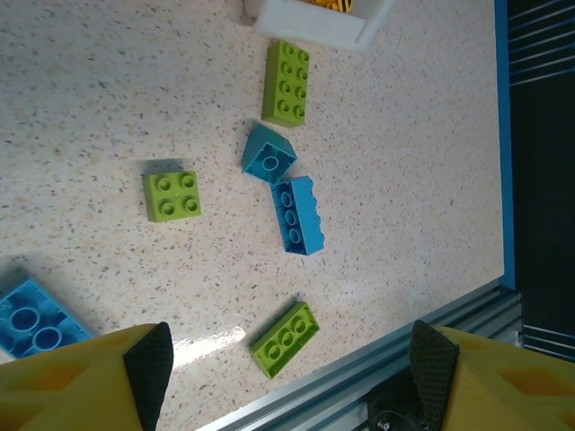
fingertips to the small green brick at (172, 197) under 8.1 centimetres? Answer: nope
Camera distance of the blue brick at (294, 201)? Round it. Tell me briefly. Answer: It's about 29 centimetres away.
